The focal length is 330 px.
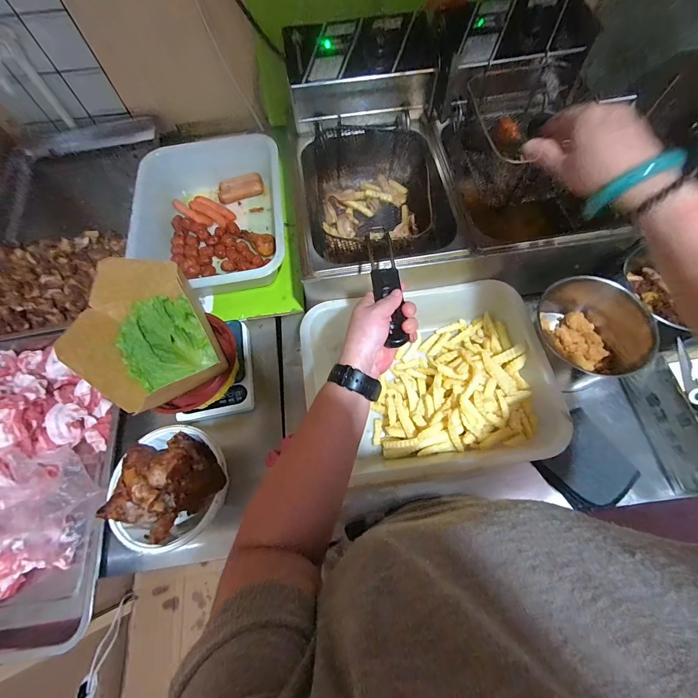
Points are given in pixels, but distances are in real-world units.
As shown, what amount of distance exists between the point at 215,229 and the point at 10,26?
567 mm

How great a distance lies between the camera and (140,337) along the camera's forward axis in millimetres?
524

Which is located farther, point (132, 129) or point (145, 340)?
point (132, 129)

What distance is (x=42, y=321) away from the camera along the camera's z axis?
2.173 feet

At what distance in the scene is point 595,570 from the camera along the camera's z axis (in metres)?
0.191

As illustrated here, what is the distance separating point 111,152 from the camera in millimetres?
921

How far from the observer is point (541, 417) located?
50.9cm

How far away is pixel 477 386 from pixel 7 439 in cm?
73.4

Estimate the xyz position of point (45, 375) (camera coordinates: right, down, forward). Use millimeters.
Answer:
(-553, 48, 600)

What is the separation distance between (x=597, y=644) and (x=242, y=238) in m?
0.762

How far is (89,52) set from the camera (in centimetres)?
73.9

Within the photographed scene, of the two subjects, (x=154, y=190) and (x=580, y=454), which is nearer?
(x=580, y=454)

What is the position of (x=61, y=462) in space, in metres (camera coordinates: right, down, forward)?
(-0.437, 0.172, 0.501)

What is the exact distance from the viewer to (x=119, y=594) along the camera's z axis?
1.002 metres

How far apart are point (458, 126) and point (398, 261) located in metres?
0.315

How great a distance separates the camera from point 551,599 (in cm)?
18.3

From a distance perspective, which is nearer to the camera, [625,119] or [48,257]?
[625,119]

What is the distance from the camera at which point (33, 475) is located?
0.498 metres

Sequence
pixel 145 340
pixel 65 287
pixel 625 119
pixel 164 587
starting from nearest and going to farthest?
pixel 625 119 < pixel 145 340 < pixel 65 287 < pixel 164 587

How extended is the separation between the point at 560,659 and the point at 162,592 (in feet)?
4.724

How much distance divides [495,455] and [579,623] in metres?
0.354

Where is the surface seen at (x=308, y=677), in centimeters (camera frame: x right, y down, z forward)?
(-2.2, 17.4, 17.4)

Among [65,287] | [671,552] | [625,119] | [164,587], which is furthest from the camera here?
[164,587]
